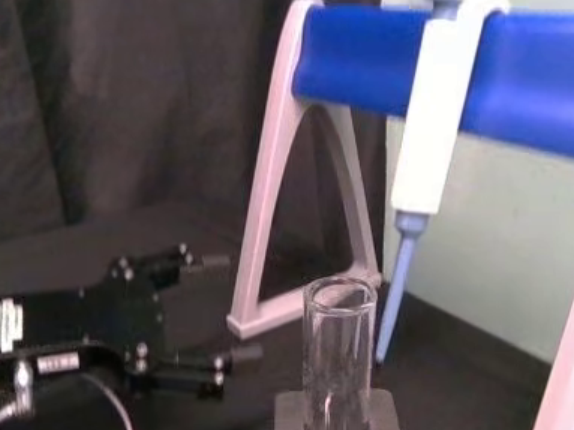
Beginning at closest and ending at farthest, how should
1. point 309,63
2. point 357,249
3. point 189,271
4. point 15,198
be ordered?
point 189,271 < point 309,63 < point 357,249 < point 15,198

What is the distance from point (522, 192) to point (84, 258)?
0.564 meters

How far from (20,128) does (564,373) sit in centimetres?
61.6

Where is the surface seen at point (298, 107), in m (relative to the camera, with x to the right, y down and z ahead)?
(0.009, -0.086, 0.471)

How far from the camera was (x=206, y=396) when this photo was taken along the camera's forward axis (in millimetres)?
325

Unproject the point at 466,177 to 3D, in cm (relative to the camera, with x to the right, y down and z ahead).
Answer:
(26.2, -5.4, 86.0)

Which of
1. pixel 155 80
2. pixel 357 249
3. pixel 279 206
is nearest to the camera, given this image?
pixel 357 249

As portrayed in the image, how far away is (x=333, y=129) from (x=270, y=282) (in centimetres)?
18.4

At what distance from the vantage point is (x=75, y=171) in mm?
738

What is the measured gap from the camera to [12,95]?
2.169ft

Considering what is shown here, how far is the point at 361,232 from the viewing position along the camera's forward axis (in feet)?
1.841

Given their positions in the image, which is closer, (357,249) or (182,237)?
(357,249)

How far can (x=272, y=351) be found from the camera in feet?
1.610

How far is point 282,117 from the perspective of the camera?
18.28 inches

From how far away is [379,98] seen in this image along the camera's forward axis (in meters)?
0.387

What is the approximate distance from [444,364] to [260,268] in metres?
0.168

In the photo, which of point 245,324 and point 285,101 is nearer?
point 285,101

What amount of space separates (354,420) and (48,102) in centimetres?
65.2

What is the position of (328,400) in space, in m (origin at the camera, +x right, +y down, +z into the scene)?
(0.010, 0.044, 0.139)

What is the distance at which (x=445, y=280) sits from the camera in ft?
3.094

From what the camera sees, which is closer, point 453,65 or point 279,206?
point 453,65

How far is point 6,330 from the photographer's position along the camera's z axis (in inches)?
12.27

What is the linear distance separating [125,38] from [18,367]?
51.3 cm
